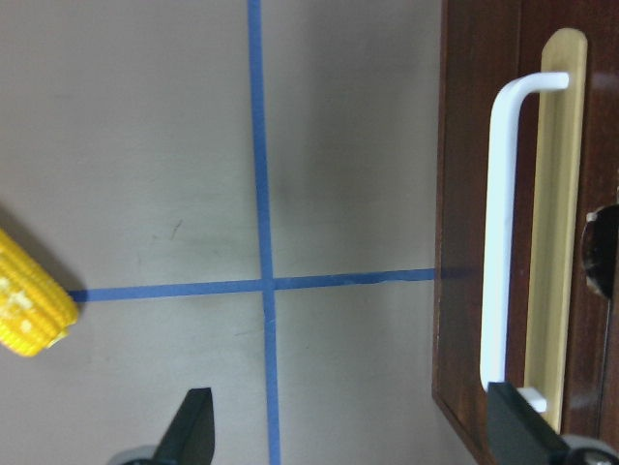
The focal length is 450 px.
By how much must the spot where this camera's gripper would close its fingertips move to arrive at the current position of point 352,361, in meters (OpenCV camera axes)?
(0.023, 0.054, 0.233)

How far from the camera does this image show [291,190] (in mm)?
363

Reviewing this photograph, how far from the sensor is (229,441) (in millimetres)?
392

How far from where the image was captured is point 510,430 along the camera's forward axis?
5.05 inches

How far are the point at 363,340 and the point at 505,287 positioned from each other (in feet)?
0.607

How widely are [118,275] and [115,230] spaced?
0.037 m

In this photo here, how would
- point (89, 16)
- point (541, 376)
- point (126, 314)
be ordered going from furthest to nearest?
point (126, 314) > point (89, 16) > point (541, 376)

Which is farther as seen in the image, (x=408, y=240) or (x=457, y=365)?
(x=408, y=240)

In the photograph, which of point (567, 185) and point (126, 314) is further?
point (126, 314)

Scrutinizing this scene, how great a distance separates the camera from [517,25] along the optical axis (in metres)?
0.248

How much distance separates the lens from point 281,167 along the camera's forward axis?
0.359 metres

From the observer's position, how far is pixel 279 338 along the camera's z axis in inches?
15.04

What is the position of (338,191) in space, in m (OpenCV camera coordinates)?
(0.022, -0.035, 0.367)

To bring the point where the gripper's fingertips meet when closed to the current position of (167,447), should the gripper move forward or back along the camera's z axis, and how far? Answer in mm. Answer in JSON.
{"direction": "back", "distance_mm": 49}

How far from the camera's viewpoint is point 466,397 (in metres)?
0.334

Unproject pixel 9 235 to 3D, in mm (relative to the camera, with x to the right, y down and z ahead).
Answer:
(-234, 1, 345)

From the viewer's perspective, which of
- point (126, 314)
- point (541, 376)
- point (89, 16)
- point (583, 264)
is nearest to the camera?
point (583, 264)

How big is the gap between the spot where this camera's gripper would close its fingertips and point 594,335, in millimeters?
118

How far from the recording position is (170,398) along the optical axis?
1.247 ft

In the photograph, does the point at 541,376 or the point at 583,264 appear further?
the point at 541,376

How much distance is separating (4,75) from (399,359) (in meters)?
0.386

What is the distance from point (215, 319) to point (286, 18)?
0.802 ft

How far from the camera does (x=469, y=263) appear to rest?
12.71 inches

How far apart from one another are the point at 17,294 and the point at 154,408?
0.145 meters

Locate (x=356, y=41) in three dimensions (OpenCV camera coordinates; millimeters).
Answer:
(35, -151, 350)

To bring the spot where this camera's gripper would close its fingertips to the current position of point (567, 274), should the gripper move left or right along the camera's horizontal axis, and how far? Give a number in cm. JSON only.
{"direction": "right", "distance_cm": 10.7}

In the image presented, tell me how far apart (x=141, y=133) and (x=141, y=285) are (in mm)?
120
